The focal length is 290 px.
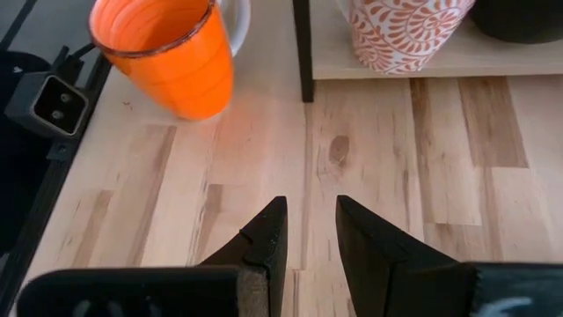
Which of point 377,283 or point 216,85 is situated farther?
point 216,85

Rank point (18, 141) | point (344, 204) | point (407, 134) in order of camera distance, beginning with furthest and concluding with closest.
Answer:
point (18, 141)
point (407, 134)
point (344, 204)

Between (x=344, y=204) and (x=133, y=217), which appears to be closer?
(x=344, y=204)

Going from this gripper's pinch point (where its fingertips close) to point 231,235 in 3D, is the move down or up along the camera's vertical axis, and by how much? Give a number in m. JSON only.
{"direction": "down", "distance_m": 0.042}

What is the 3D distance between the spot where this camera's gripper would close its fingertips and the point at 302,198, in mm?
129

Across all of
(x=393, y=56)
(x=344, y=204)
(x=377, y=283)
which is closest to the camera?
(x=377, y=283)

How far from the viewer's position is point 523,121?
24.8 cm

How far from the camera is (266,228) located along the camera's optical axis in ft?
0.249

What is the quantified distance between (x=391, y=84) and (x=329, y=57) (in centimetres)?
7.8

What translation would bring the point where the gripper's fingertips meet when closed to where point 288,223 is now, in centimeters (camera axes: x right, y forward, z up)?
(-0.9, 12.1, -3.2)

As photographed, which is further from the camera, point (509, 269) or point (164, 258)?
point (164, 258)

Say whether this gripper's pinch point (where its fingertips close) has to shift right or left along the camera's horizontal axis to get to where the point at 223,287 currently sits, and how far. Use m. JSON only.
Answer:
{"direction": "left", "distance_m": 0.018}

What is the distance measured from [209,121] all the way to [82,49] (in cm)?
16.0

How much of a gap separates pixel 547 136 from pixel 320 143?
0.192m

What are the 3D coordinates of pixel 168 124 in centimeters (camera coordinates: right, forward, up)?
(-11.5, 27.7, 3.4)

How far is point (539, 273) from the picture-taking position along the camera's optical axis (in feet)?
0.117

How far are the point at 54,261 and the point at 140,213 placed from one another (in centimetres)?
7.7

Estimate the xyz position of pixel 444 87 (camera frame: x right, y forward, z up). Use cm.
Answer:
(14.9, 26.8, 6.8)

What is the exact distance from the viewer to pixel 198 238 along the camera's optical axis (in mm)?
231

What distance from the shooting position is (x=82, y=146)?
27.5 cm

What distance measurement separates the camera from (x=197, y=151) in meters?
0.262

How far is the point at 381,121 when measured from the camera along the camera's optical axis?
260 millimetres

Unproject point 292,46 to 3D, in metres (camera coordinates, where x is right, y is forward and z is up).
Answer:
(0.006, 0.303, 0.121)

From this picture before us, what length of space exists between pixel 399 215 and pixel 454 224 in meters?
0.041

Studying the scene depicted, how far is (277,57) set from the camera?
0.299 meters

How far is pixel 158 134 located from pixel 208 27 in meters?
0.129

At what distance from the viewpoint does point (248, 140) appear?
0.263 meters
